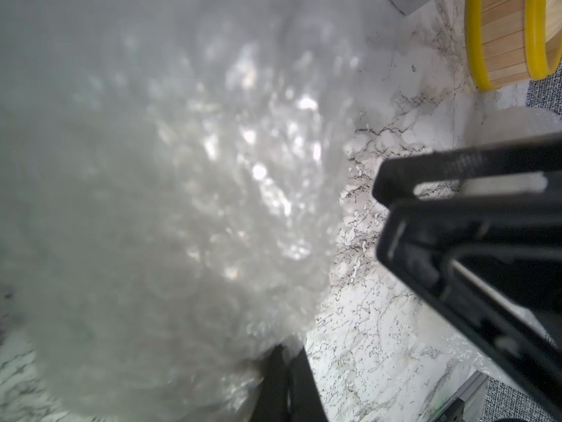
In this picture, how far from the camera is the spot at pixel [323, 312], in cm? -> About 18.4 cm
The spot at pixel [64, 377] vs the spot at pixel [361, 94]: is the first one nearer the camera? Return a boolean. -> True
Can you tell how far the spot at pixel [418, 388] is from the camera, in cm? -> About 31.8 cm
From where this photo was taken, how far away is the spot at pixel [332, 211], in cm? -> About 17.0 cm
